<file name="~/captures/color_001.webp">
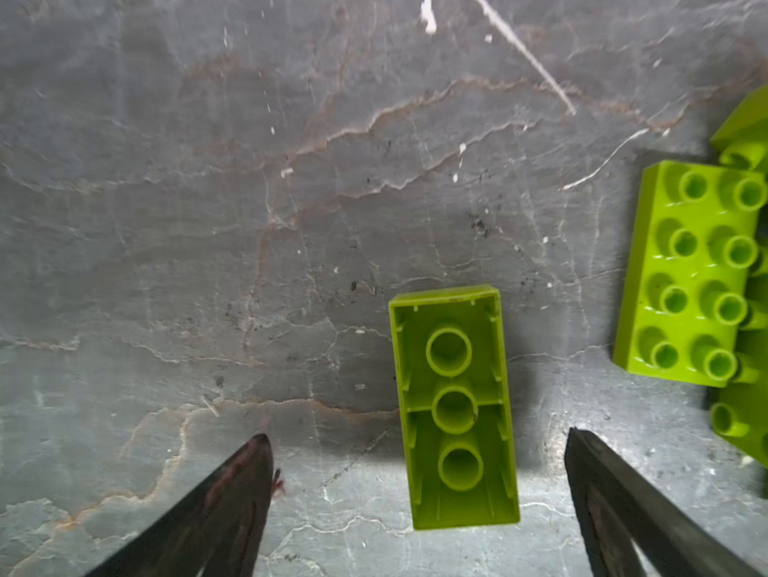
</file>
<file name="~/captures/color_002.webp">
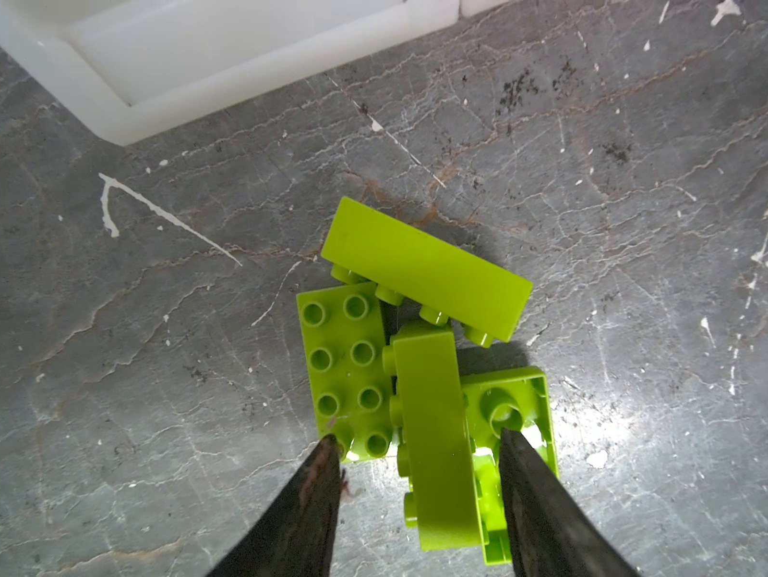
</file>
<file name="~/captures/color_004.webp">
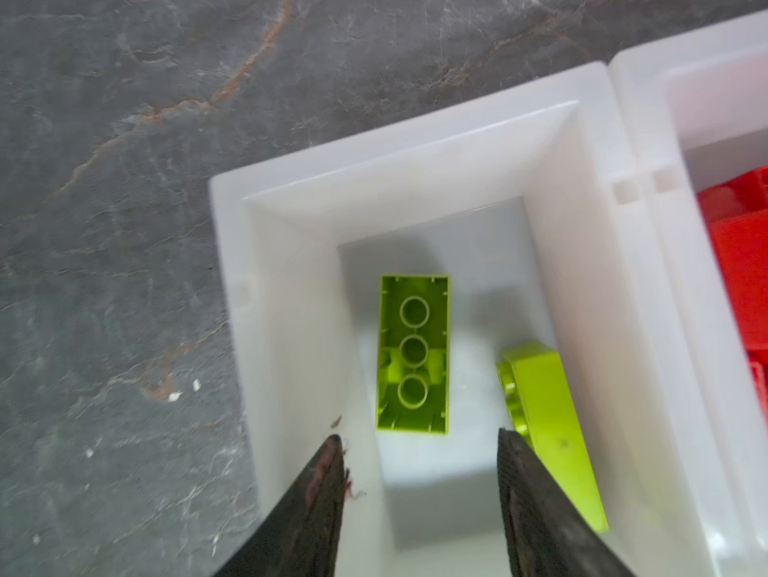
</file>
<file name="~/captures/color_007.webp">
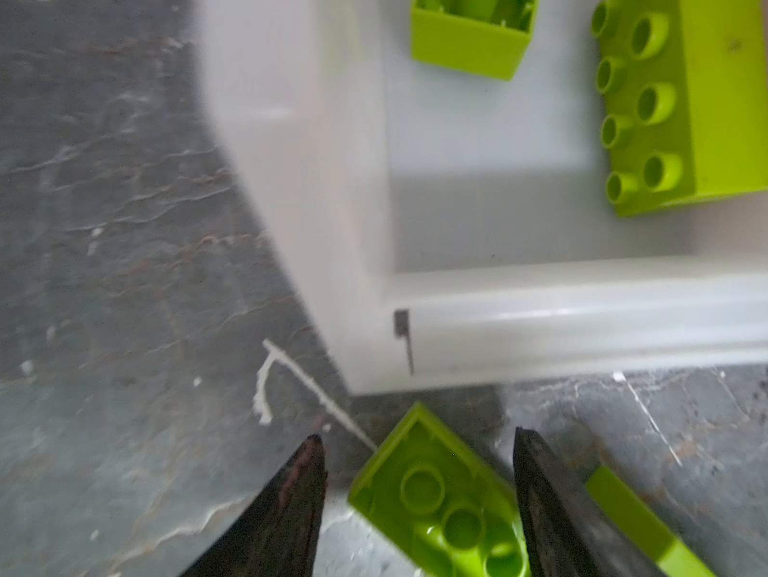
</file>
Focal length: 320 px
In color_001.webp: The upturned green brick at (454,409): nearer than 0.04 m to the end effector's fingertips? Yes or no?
Yes.
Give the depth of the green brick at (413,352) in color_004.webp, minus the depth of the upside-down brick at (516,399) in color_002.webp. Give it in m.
0.024 m.
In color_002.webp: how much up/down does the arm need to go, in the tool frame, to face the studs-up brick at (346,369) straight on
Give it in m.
Up by 0.003 m.
